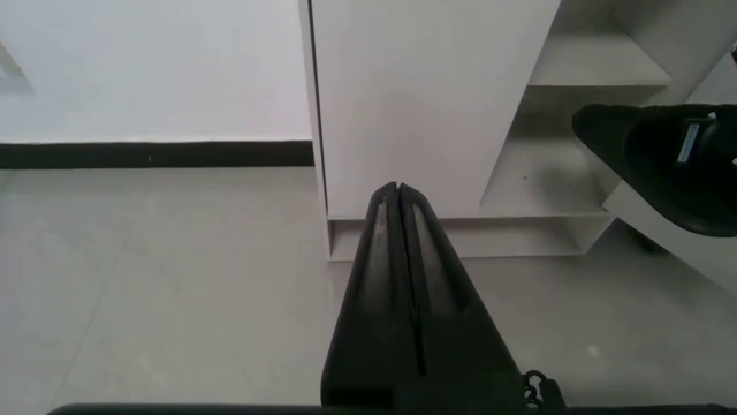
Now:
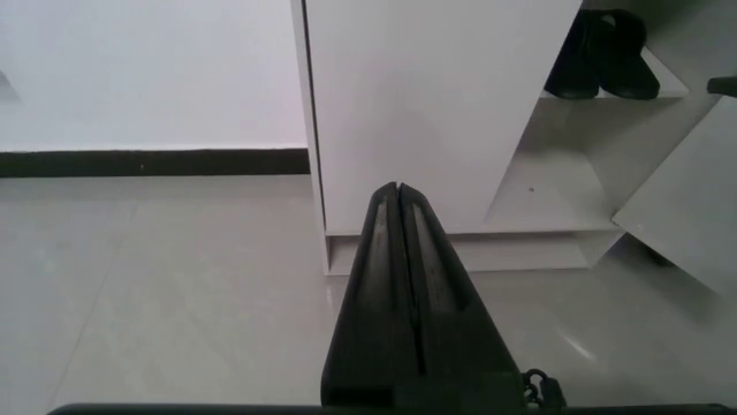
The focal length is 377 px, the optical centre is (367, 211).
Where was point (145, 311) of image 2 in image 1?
[154, 296]
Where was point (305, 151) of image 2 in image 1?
[309, 143]
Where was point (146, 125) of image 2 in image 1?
[154, 118]
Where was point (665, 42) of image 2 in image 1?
[649, 33]
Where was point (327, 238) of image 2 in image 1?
[329, 222]
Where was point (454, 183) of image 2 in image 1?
[450, 168]
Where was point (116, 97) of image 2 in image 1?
[126, 90]
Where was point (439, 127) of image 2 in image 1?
[435, 111]
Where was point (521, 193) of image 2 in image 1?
[515, 180]
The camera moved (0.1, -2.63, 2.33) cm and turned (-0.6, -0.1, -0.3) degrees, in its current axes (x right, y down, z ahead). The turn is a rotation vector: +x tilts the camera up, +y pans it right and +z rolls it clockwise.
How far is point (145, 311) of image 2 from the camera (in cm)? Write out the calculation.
In image 1: (154, 296)
Lens distortion: small
Corrected for the turn = (154, 296) rotated by (0.6, 0.1, 0.3) degrees = (155, 291)
Parallax in y = 291 - 311 = -20 px
Pixels from centre = 291 - 211 = 80 px
Depth = (focal length × move down - pixels from centre × move ahead) / parallax = (377 × (-2.63) - 80 × 2.33) / (-20) = (-991.51 - 186.4) / (-20) = -1177.91 / (-20) = 58.9 cm
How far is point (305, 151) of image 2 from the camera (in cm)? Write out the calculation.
In image 1: (309, 143)
Lens distortion: small
Corrected for the turn = (309, 143) rotated by (0.6, 0.1, 0.3) degrees = (310, 139)
Parallax in y = 139 - 151 = -12 px
Pixels from centre = 139 - 211 = -72 px
Depth = (focal length × move down - pixels from centre × move ahead) / parallax = (377 × (-2.63) - (-72) × 2.33) / (-12) = (-991.51 - (-167.76)) / (-12) = -823.75 / (-12) = 68.6 cm
